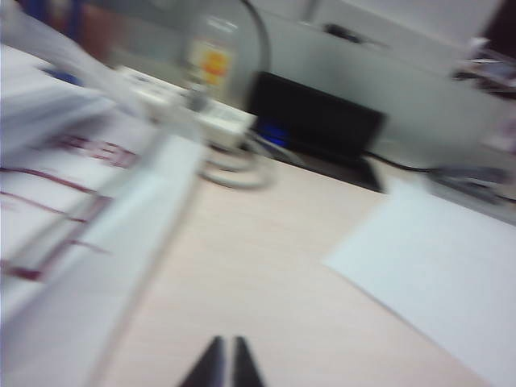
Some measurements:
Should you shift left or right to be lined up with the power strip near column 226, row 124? left
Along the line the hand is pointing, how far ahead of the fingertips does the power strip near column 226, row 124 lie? 0.391m
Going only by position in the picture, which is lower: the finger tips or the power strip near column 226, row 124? the finger tips
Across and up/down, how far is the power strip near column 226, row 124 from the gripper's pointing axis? 0.044m left, then 0.070m down
